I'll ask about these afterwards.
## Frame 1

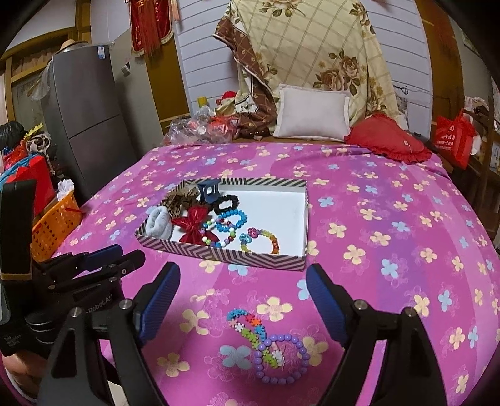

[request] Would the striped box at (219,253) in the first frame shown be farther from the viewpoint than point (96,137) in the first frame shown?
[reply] Nope.
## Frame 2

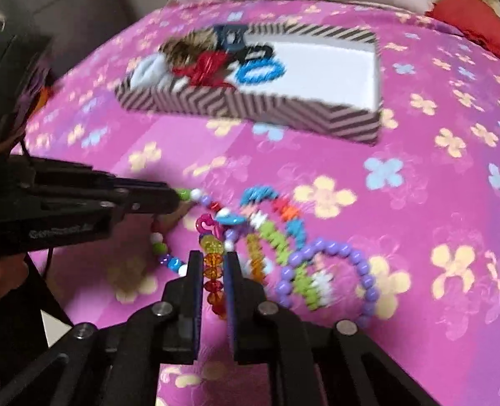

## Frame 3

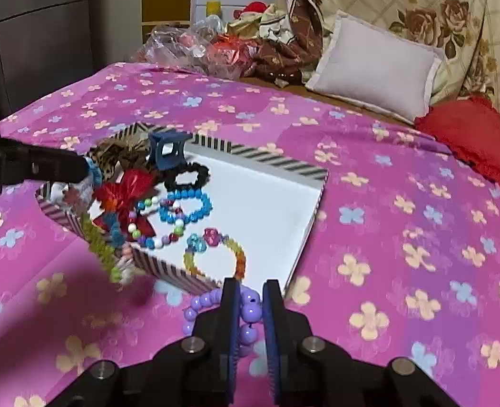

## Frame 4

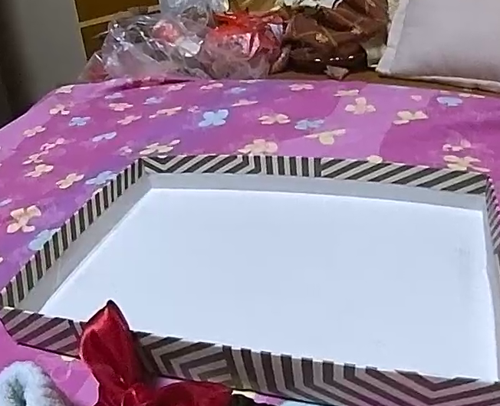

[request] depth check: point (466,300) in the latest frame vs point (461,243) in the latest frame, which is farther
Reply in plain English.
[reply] Of the two, point (466,300) in the latest frame and point (461,243) in the latest frame, the farther is point (461,243) in the latest frame.
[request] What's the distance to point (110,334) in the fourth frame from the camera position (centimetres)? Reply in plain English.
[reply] In camera coordinates, point (110,334) in the fourth frame has a depth of 22.8 cm.
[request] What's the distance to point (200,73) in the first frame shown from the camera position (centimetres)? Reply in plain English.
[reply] In camera coordinates, point (200,73) in the first frame shown has a depth of 107.3 cm.
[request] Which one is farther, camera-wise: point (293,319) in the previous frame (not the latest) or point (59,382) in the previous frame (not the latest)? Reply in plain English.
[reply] Comparing point (293,319) in the previous frame (not the latest) with point (59,382) in the previous frame (not the latest), the object at greater depth is point (59,382) in the previous frame (not the latest).
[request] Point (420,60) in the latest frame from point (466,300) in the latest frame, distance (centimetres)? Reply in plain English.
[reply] A string stretched from point (420,60) in the latest frame to point (466,300) in the latest frame would measure 72.7 cm.
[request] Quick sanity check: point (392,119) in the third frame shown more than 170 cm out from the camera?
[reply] Nope.
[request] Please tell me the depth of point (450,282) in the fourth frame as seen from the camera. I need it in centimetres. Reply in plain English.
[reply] Point (450,282) in the fourth frame is at a depth of 29.5 cm.
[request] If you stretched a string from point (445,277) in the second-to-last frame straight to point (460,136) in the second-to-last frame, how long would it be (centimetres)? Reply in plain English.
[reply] Measured point to point, point (445,277) in the second-to-last frame and point (460,136) in the second-to-last frame are 49.5 cm apart.
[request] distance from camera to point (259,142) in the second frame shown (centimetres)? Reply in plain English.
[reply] The distance from the camera to point (259,142) in the second frame shown is 23.2 cm.
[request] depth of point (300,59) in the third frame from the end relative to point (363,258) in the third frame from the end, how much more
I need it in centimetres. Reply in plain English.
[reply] Taking point (363,258) in the third frame from the end as the reference, point (300,59) in the third frame from the end is farther away by 16.9 cm.
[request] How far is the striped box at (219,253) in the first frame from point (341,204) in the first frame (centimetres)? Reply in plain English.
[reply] A string stretched from the striped box at (219,253) in the first frame to point (341,204) in the first frame would measure 28.2 cm.
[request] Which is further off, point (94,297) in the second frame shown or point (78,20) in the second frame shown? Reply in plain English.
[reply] Of point (94,297) in the second frame shown and point (78,20) in the second frame shown, the one sitting further away is point (78,20) in the second frame shown.
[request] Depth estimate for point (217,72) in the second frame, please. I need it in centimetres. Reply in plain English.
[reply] The camera depth at point (217,72) in the second frame is 32.9 cm.
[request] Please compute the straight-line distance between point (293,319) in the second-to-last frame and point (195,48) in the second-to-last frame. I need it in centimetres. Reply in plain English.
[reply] Measured point to point, point (293,319) in the second-to-last frame and point (195,48) in the second-to-last frame are 110.8 cm apart.
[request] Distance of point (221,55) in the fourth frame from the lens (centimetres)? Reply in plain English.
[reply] The distance from the camera to point (221,55) in the fourth frame is 97.4 cm.
